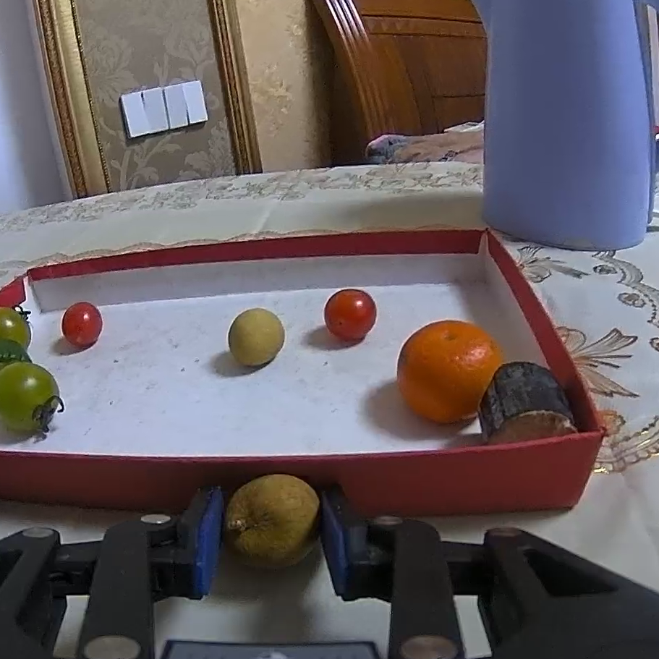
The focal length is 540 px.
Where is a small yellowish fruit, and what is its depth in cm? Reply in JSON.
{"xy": [270, 519], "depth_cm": 13.0}
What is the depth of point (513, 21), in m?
0.31
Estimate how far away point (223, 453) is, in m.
0.21
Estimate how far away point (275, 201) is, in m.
0.53
